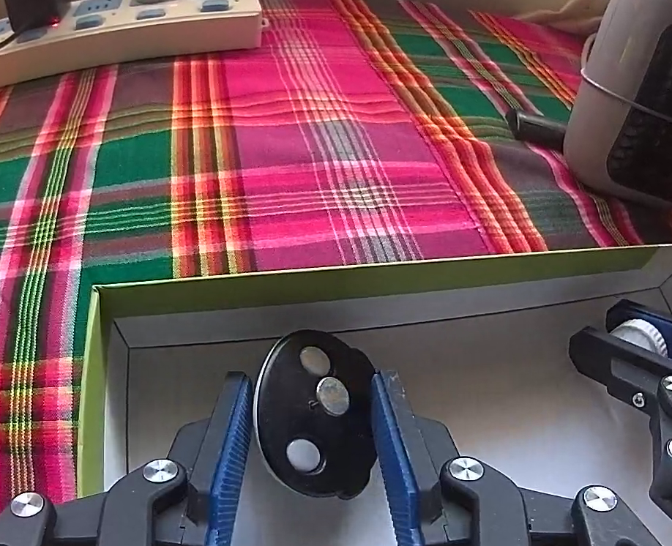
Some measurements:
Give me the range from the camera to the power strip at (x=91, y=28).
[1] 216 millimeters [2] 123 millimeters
[1]

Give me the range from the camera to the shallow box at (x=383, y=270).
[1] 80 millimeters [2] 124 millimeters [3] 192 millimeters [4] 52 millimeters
[2]

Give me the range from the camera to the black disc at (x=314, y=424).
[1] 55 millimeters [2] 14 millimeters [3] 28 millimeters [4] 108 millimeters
[4]

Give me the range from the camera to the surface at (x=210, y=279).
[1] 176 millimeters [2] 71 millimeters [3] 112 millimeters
[3]

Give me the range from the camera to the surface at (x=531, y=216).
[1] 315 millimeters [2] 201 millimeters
[2]

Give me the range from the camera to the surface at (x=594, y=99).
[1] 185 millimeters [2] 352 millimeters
[1]

